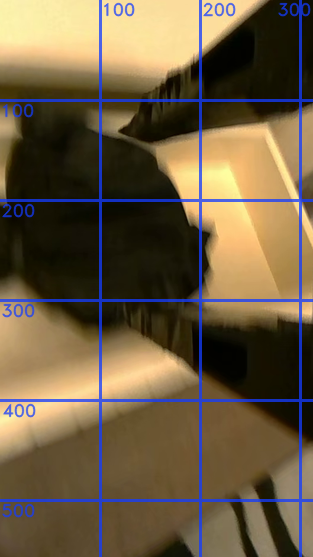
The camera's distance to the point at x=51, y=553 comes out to 0.514 meters.
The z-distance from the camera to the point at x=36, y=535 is 0.515 meters.
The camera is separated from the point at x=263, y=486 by 0.665 meters.
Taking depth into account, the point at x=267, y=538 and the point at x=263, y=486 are 0.071 meters apart.
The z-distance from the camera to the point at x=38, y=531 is 0.518 meters.
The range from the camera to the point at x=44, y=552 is 0.512 meters.
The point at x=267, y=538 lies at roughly 0.633 meters from the camera.
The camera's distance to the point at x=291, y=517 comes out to 0.664 meters.
